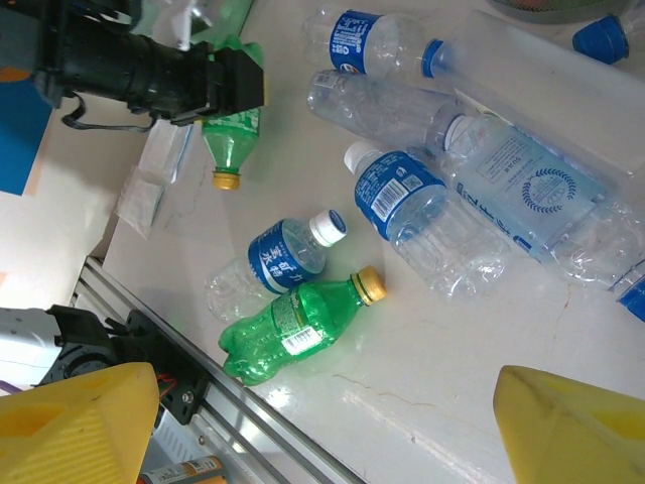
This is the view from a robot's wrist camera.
If the picture loses rows of pixels from its top, does the white bottle cap seen at (328, 227) outlast the green bottle seen at (309, 317)?
no

If a lidar swept both from the same distance, which of the white bottle cap seen at (328, 227) or the green bottle seen at (309, 317) would it hit with more beams?
the green bottle

